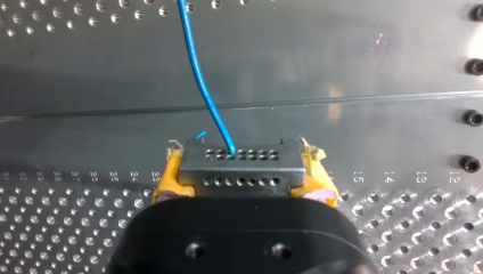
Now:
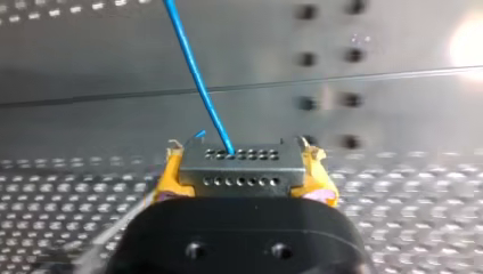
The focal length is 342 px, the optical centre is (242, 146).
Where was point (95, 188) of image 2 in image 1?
hidden
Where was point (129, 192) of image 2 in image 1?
hidden
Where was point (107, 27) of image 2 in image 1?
[222, 28]
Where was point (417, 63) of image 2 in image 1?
out of view
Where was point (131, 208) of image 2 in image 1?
hidden
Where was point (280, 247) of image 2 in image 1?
on the gripper
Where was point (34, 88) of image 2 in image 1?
[129, 94]
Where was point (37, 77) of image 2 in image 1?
[133, 82]
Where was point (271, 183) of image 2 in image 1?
moved
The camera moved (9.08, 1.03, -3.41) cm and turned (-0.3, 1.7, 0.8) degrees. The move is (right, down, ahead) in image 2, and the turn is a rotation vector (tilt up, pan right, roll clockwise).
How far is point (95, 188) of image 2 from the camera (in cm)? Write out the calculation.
Match in image 1: hidden, so can't triangulate
Depth by eye: about 34.3 cm
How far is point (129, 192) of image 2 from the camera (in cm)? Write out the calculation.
Match in image 1: hidden, so can't triangulate
Depth by eye: about 33.4 cm
